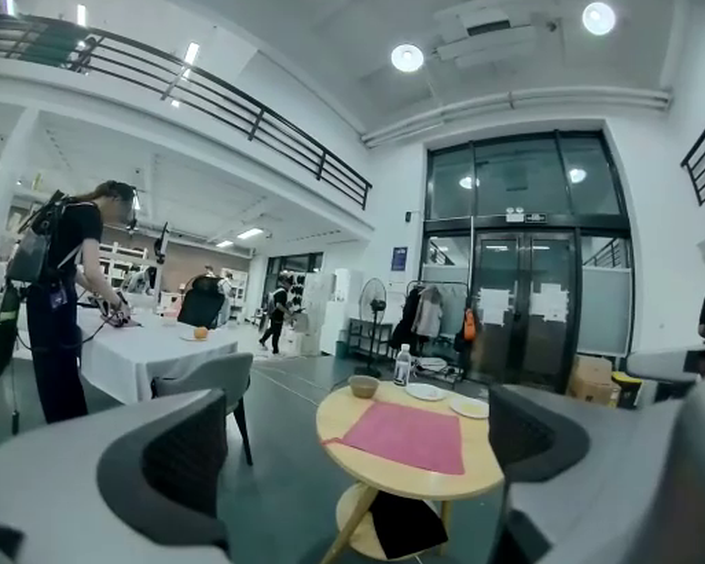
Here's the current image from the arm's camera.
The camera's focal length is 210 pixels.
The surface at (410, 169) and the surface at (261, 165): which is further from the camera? surface at (410, 169)
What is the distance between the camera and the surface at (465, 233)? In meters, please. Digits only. 3.38
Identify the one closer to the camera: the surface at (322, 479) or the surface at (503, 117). surface at (322, 479)
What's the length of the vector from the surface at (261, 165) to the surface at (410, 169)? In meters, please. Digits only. 2.95
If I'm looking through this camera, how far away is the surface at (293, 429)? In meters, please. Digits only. 1.39
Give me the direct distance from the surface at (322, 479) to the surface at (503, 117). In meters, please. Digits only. 5.54
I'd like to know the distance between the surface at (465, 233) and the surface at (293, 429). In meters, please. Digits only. 3.80
